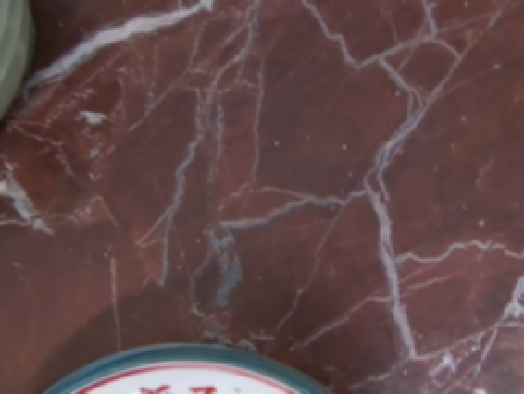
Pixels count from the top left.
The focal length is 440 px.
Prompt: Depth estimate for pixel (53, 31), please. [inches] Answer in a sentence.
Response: The depth is 10.4 inches.

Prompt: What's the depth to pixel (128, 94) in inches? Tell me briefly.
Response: 9.8 inches from the camera.

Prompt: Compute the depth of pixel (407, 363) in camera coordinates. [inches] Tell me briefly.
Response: Roughly 7.8 inches.

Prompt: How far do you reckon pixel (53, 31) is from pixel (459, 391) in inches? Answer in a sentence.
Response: The distance is about 10.8 inches.

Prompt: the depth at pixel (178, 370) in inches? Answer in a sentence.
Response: Pixel (178, 370) sits about 7.2 inches away.

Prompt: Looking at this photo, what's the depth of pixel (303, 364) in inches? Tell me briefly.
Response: Estimated at 8.2 inches.

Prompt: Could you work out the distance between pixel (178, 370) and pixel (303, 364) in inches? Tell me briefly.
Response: Looks like 2.3 inches.

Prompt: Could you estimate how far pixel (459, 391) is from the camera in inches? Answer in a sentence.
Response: It's about 7.6 inches away.

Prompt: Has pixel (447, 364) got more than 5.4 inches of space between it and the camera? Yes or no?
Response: Yes.

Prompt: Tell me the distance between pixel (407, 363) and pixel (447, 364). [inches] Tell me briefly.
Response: Estimated: 0.7 inches.

